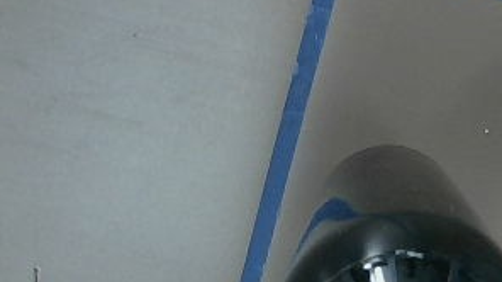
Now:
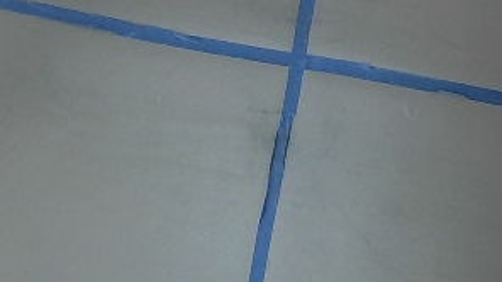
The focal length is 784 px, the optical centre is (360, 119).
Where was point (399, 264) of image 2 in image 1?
out of view
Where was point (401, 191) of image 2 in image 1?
out of view
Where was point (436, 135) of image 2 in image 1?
out of view
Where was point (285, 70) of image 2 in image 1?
out of view
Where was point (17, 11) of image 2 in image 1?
out of view
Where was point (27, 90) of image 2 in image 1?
out of view
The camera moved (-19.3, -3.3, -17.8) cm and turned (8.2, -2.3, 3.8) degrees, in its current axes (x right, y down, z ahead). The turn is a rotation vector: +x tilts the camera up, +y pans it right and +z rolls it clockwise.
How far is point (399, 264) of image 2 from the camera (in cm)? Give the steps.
Same point in image 1: out of view, so can't triangulate
Depth: about 54.9 cm
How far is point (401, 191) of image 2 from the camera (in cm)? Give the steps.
Same point in image 1: out of view, so can't triangulate
Depth: about 54.4 cm
